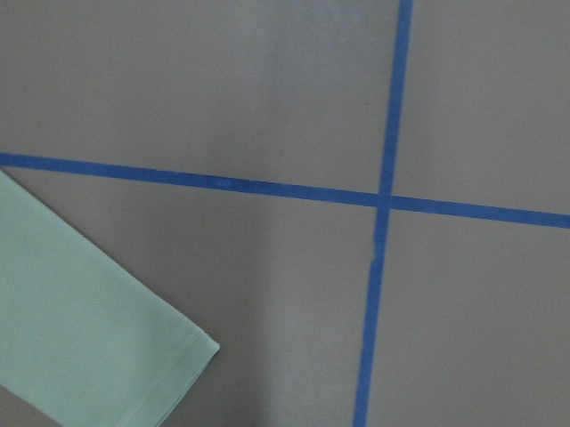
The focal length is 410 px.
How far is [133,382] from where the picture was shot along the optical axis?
1.036 ft

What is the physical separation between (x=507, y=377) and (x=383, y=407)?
9.6 centimetres

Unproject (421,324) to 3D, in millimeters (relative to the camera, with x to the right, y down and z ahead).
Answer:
(102, 85, 311)

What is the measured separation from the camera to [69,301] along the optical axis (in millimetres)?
315

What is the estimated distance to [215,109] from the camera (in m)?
0.309

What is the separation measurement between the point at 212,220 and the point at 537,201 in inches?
9.62

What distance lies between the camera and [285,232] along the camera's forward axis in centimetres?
31.1

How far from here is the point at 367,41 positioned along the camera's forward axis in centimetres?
30.6

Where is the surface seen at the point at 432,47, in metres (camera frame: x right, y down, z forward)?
(0.109, -0.122, 0.306)

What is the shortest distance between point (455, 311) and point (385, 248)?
0.234 ft

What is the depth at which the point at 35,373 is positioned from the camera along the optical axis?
0.317 m

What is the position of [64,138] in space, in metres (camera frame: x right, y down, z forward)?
(-0.168, -0.056, 0.312)

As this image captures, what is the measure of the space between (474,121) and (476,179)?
0.043 metres

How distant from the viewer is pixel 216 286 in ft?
1.027

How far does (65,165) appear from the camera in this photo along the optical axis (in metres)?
0.312

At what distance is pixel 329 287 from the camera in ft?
1.021

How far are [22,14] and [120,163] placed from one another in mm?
135

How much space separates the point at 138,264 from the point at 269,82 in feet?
0.557
